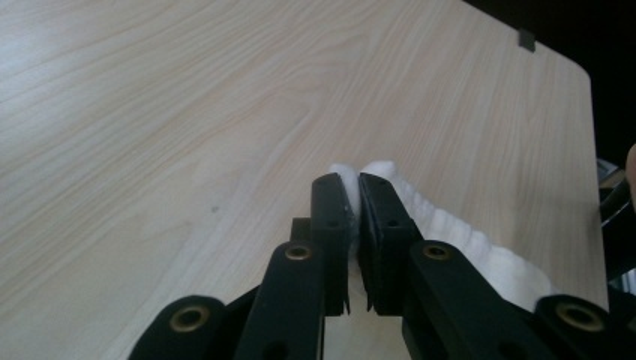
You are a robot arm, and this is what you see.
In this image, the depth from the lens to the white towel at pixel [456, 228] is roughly 188 mm.
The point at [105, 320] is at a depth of 132 mm.
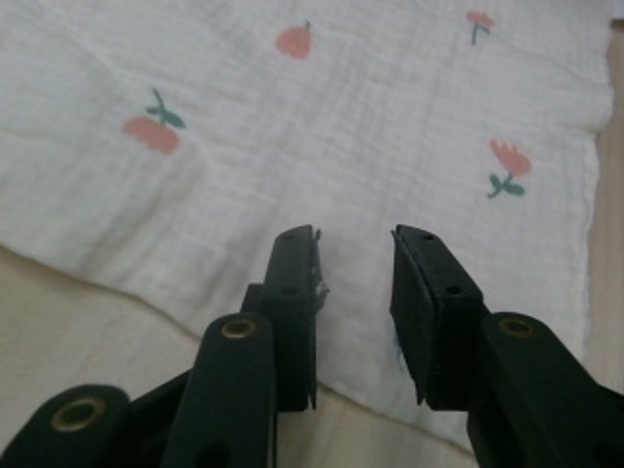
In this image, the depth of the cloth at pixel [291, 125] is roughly 156 mm.
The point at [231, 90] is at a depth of 158 mm.
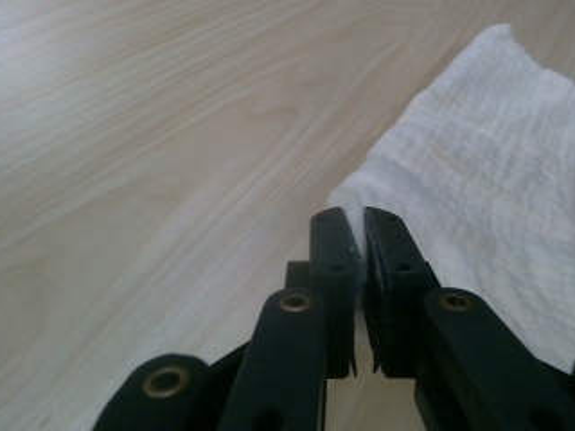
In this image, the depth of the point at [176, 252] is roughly 156 mm.
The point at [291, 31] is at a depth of 249 mm.
